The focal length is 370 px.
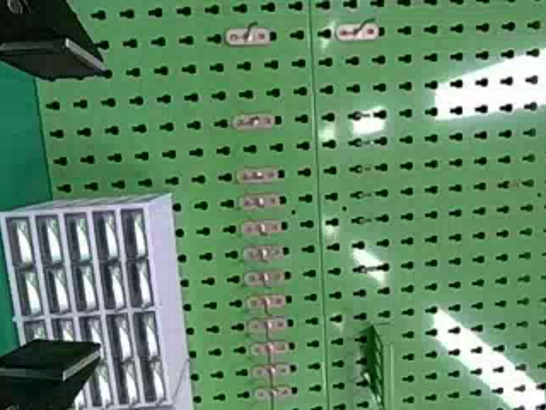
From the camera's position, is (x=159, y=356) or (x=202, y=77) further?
(x=202, y=77)

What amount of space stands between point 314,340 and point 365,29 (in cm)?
60.3

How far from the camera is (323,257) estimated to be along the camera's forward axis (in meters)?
0.720

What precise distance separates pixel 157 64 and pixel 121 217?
29.4 centimetres

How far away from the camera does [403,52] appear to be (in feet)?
2.215

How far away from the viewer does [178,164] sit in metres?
0.682

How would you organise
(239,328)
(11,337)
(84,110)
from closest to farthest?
(11,337) < (84,110) < (239,328)

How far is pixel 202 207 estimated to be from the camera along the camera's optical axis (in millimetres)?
716

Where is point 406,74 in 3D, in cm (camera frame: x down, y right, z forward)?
(-24.3, 24.9, 68.1)

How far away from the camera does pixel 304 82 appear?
2.209ft

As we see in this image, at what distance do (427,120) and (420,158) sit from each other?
0.071m

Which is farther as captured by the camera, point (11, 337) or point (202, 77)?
point (202, 77)

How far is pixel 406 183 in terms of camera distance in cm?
70.8

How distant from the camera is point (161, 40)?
0.670 m

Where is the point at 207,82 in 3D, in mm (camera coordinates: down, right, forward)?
(-220, -118, 665)

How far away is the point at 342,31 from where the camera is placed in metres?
0.663

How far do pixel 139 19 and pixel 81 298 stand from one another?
478mm

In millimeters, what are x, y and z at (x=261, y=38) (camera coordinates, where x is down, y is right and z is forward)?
(-298, -20, 659)

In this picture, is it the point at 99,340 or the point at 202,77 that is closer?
the point at 99,340

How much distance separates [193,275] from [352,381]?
0.396m

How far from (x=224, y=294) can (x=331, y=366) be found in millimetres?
269

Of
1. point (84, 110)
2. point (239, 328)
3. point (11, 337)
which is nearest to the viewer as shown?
point (11, 337)

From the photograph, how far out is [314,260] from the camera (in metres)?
0.719
